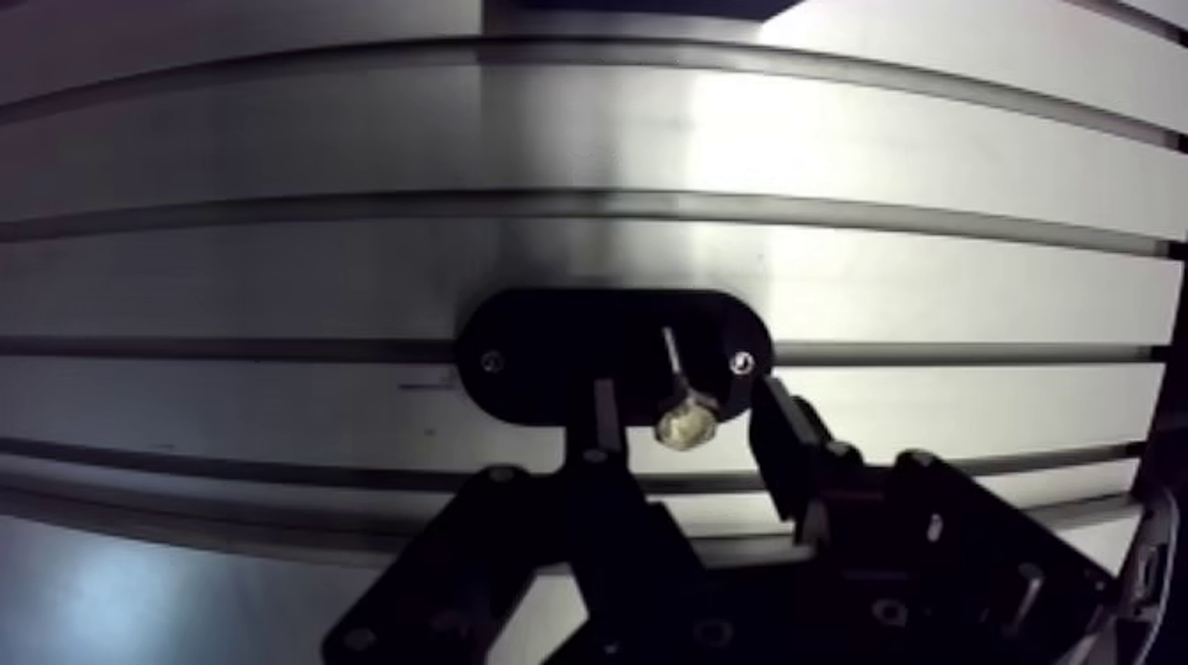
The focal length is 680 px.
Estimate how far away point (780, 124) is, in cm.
20.7
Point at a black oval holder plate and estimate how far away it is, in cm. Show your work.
Pixel: (531, 354)
Opposite edges: (455, 357), (773, 357)
Apparent span = 773 - 455 = 318 px
Physical span ~ 10.5 cm
Depth = focal length * physical span / apparent span = 680 * 10.5 / 318 = 22.5 cm
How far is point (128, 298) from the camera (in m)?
0.220
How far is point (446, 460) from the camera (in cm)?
23.8
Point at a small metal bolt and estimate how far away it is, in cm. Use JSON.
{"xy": [681, 418], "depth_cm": 18.2}
